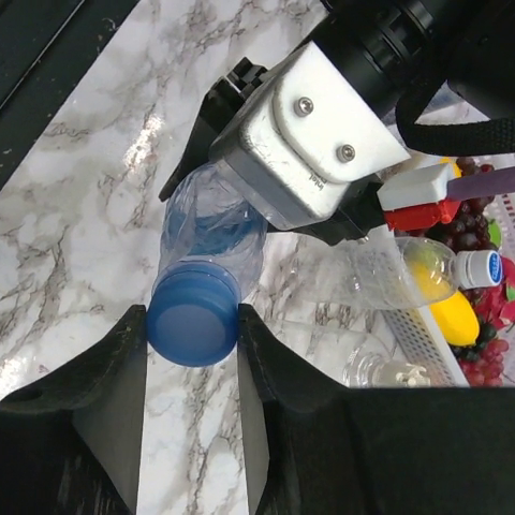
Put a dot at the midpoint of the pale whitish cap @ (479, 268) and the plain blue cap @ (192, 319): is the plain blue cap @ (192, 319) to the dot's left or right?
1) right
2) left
2) left
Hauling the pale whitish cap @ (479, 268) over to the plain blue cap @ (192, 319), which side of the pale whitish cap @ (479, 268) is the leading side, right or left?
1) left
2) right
1) left
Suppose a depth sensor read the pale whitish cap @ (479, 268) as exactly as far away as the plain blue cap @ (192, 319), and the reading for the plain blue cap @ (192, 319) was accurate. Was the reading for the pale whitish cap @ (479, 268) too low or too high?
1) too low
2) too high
1) too low
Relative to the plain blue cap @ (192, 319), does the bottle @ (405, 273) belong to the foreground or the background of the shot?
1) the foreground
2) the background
2) the background
